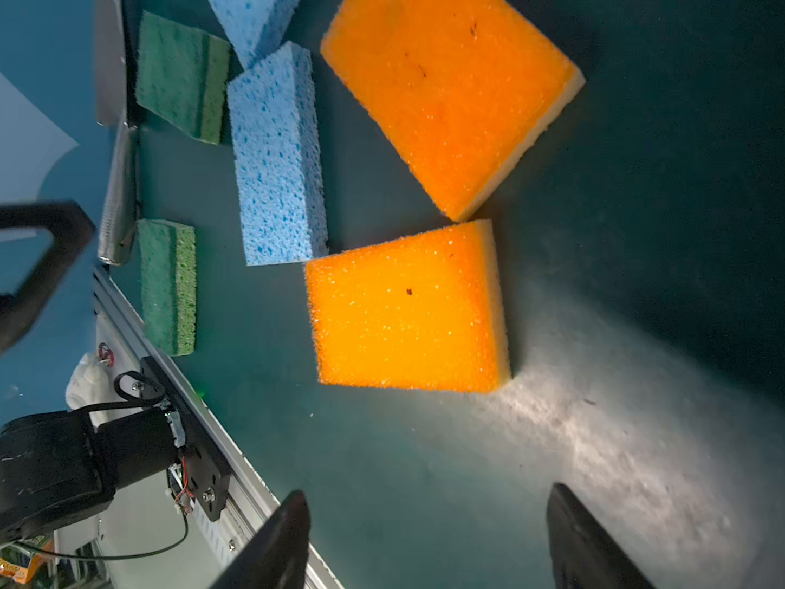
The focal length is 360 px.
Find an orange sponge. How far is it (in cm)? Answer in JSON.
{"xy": [404, 299], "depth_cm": 17.5}
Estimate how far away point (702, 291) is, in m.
0.124
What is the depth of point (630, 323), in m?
0.138
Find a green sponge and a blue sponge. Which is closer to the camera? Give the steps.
Green sponge: at (166, 240), depth ~ 33.2 cm
Blue sponge: at (253, 21), depth ~ 23.3 cm
Compare the depths: 23.3 < 33.2
Answer: blue sponge
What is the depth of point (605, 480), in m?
0.149
